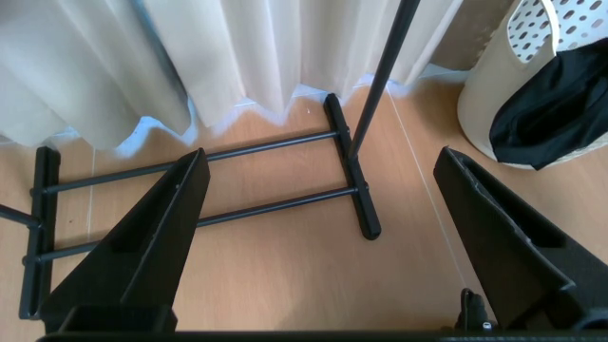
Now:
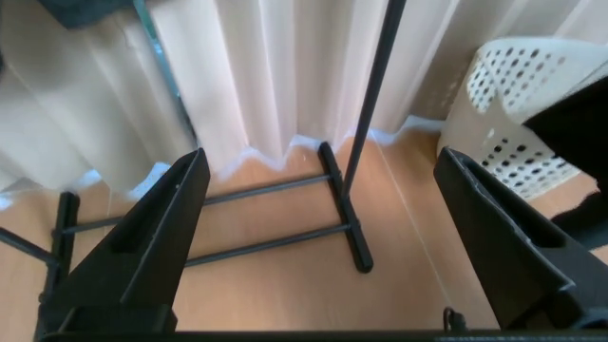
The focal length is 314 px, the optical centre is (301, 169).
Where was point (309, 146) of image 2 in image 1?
[313, 98]
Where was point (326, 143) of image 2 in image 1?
[333, 96]
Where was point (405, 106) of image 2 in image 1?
[424, 56]
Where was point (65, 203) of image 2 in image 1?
[42, 160]
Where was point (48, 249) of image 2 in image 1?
[28, 211]
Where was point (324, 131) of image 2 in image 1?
[331, 81]
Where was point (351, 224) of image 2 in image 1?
[359, 188]
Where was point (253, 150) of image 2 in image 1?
[250, 102]
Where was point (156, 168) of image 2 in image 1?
[143, 122]
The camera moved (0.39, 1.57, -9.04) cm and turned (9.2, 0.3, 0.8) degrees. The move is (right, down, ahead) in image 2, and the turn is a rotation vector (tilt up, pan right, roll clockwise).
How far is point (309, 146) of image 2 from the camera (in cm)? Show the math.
In image 1: (313, 98)
Lens distortion: small
With the camera's turn undone = (313, 98) rotated by (-9.2, -0.3, -0.8) degrees = (310, 149)
Disparity in y = 149 - 146 = 3 px, too small to triangulate
Depth by eye ≈ 100.8 cm
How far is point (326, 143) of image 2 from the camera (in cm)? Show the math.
In image 1: (333, 96)
Lens distortion: small
With the camera's turn undone = (333, 96) rotated by (-9.2, -0.3, -0.8) degrees = (330, 147)
Disparity in x = 330 - 326 = 4 px, too small to triangulate
Depth by eye ≈ 97.9 cm
